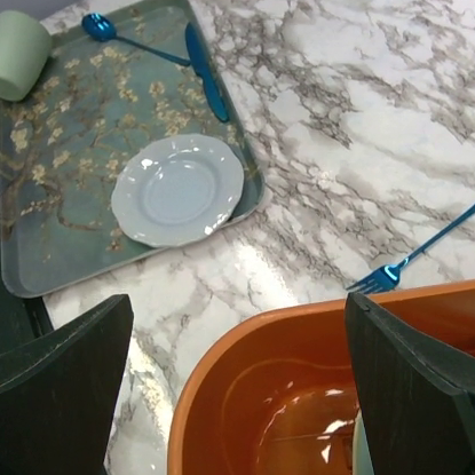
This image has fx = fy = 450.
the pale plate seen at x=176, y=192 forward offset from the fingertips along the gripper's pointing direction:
29.0 centimetres
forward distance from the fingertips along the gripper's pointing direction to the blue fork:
16.8 centimetres
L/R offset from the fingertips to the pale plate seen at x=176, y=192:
left: 7.9 centimetres
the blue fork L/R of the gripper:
right
